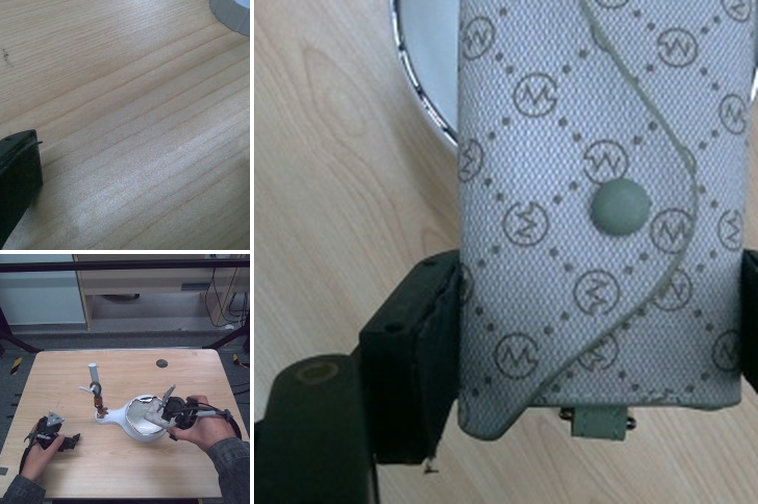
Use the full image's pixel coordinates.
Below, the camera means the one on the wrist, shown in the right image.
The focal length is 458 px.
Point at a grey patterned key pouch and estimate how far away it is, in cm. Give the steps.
Position in the image: (601, 200)
Edges: (463, 219), (742, 219)
Apparent size = 742 - 463 = 279 px
True size ≈ 5.2 cm
Distance from the camera = focal length * true size / apparent size = 458 * 5.2 / 279 = 8.5 cm
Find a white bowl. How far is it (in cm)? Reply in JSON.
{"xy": [422, 63], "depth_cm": 16.2}
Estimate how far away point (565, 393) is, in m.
0.09
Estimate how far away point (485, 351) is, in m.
0.09
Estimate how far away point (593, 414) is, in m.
0.09
